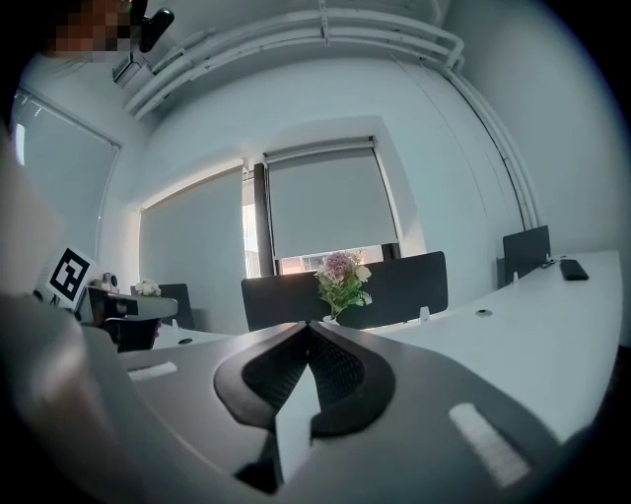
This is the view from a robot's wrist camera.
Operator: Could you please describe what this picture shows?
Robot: A fisheye view over a gripper shows an office-like room with white desks, dark divider panels, a bunch of flowers, windows with lowered blinds, and white pipes along the upper walls.
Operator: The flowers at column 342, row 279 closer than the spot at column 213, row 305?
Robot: Yes.
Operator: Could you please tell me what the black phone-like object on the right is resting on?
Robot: The white desk.
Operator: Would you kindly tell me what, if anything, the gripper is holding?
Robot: The gripper doesn't appear to be holding anything.
